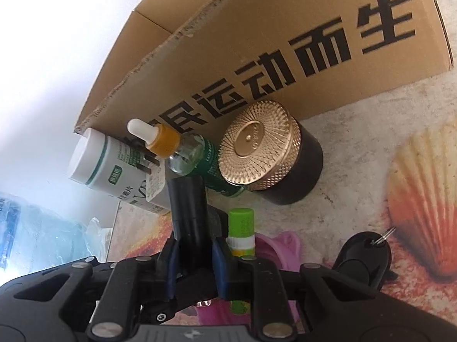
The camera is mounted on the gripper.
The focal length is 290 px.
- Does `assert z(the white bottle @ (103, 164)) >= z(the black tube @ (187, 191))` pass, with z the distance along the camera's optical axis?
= yes
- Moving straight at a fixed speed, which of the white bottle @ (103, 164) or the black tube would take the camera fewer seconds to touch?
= the black tube
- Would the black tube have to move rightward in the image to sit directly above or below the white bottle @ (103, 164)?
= no
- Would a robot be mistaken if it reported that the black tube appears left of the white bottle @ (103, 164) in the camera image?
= yes
